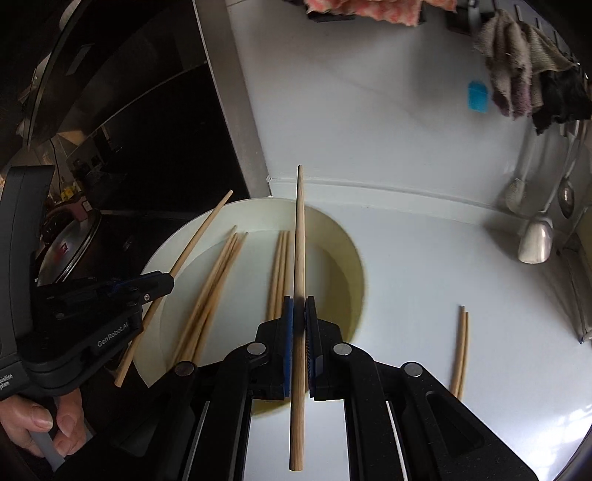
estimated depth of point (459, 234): 327 mm
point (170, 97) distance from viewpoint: 260 mm
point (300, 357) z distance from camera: 110 mm
